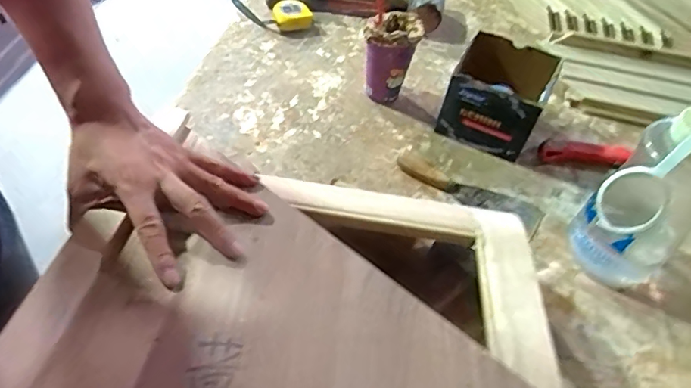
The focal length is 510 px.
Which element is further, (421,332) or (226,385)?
(421,332)

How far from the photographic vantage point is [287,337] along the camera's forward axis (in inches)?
15.45

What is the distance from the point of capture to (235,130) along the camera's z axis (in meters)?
0.748

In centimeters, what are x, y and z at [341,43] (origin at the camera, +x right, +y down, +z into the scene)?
(-0.7, -26.4, 88.5)

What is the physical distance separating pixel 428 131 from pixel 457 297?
28.6cm

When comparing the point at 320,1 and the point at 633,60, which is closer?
the point at 633,60

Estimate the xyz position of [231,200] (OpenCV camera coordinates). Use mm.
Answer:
(-108, 6, 480)

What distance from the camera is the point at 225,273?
0.432 metres

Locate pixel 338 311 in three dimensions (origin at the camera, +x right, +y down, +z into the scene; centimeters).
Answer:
(-0.6, 9.2, 41.4)

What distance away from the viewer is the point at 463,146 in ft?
2.506

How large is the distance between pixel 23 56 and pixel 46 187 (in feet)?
1.625

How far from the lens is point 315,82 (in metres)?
0.825

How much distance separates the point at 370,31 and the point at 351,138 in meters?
0.156

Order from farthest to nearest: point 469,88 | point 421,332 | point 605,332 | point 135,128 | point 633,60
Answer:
point 633,60
point 469,88
point 605,332
point 135,128
point 421,332

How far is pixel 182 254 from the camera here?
1.441 feet

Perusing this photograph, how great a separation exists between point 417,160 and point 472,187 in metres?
0.084

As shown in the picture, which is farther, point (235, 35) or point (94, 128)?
point (235, 35)

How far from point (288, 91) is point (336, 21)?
20.3 centimetres

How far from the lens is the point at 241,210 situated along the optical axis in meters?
0.481

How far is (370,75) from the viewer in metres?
0.771

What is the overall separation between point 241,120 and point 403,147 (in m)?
0.246

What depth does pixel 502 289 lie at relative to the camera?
0.466 m

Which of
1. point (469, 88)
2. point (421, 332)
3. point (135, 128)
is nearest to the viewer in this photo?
point (421, 332)
